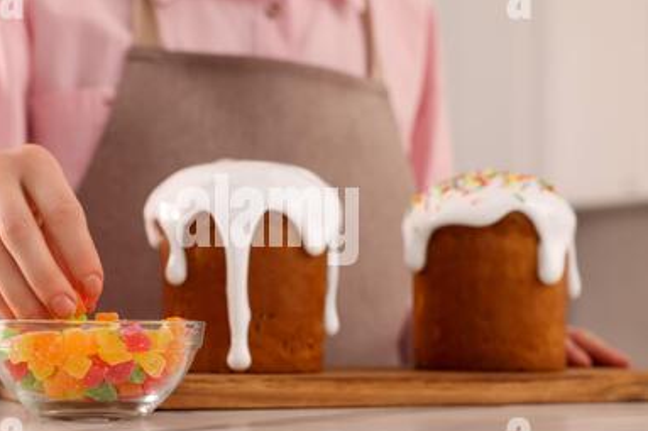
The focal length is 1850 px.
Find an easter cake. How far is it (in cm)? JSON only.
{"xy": [249, 262], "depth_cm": 115.3}
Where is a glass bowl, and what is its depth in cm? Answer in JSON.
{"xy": [92, 364], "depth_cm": 93.5}
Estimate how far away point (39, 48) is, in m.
1.364
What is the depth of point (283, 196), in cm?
113.7
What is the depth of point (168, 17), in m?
1.394
